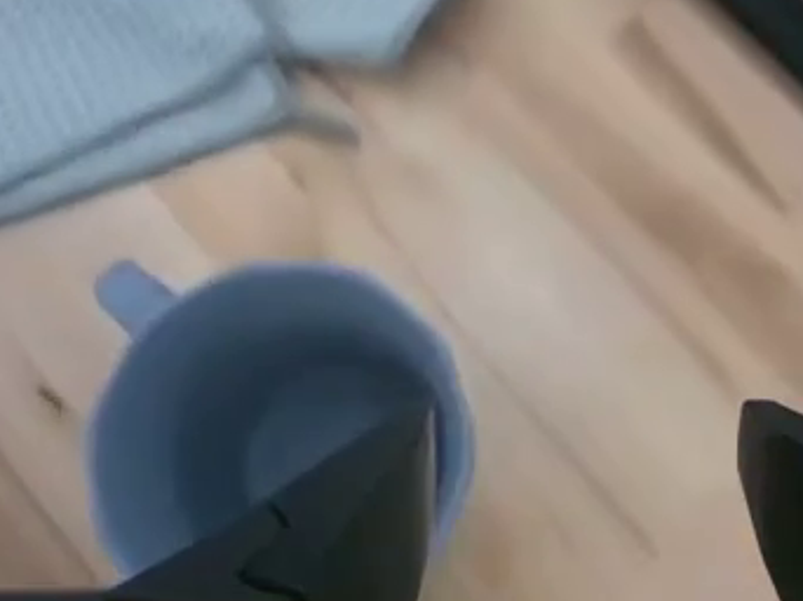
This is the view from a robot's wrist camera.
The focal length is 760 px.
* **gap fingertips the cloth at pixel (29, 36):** 30.1 centimetres.
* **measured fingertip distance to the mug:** 15.7 centimetres.
